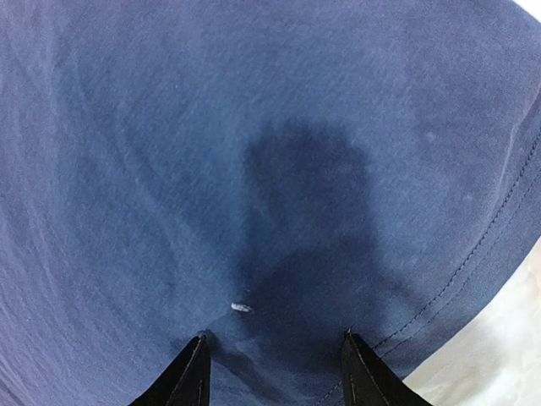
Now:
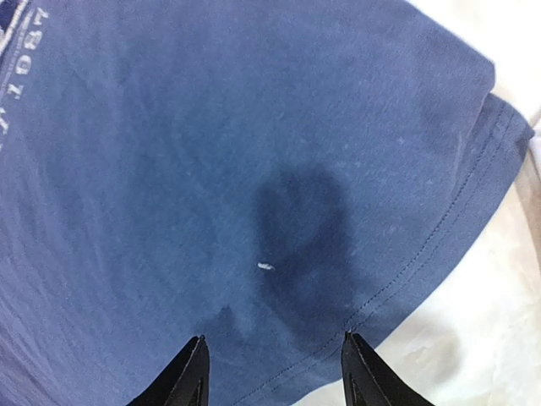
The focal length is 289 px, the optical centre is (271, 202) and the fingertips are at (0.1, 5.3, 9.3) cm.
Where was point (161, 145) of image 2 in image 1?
[103, 144]
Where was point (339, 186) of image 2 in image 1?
[342, 200]
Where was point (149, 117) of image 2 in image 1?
[88, 106]
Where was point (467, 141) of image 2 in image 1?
[515, 138]
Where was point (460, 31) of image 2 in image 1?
out of view
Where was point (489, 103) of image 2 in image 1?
out of view
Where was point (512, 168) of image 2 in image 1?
out of view
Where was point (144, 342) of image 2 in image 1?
[111, 375]
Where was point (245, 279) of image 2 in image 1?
[217, 319]
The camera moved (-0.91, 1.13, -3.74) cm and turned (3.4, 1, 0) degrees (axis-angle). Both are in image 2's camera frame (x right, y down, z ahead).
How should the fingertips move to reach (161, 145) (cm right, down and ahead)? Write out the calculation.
In image 1: (103, 144)
Lens distortion: too large to triangulate
Estimated depth ≈ 12.5 cm
Right of the camera ≈ -5.1 cm
Down from the camera ≈ -2.6 cm
From the fingertips = (right, down, depth) − fingertips = (-5.1, -2.6, 12.5) − (0.1, 5.3, 9.3) = (-5.2, -7.9, 3.2) cm
Between the fingers? no
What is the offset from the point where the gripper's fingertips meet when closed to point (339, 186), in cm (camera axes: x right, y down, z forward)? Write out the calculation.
In image 1: (342, 200)
Lens distortion: small
With the camera's turn undone = (342, 200) rotated by (-3.4, -1, 0) degrees = (337, 217)
Parallax in y = 217 − 186 = 31 px
Pixels from centre = 217 − 202 = 15 px
Depth = (focal length × move down − pixels from centre × move ahead) ÷ parallax = (289 × 1.13 − 15 × (-3.74)) ÷ 31 = (326.57 − (-56.1)) ÷ 31 = 382.67 ÷ 31 = 12.3 cm
Right of the camera = (x − centre x) × depth ÷ focal length = (339 − 271) × 12.3 ÷ 289 = 2.9 cm
Down from the camera = (y − centre y) × depth ÷ focal length = (186 − 202) × 12.3 ÷ 289 = -0.7 cm
From the fingertips = (right, down, depth) − fingertips = (2.9, -0.7, 12.3) − (0.1, 5.3, 9.3) = (2.8, -6.0, 3.0) cm
Between the fingers? no
